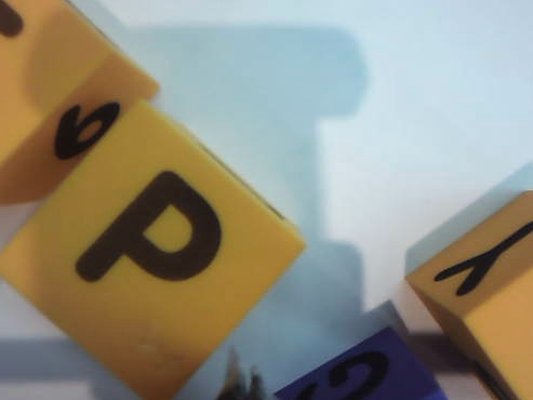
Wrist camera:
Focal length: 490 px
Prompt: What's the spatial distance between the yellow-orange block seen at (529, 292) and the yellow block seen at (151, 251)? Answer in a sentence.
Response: The 3D distance between the yellow-orange block seen at (529, 292) and the yellow block seen at (151, 251) comes to 0.085m.

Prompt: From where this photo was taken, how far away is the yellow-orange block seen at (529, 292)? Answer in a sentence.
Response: In camera coordinates, the yellow-orange block seen at (529, 292) has a depth of 0.112m.

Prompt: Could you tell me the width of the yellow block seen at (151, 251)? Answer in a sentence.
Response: A gripper closing on the yellow block seen at (151, 251) needs an opening of about 0.049m.

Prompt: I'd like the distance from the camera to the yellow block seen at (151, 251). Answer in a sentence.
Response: The range from the camera to the yellow block seen at (151, 251) is 0.109m.

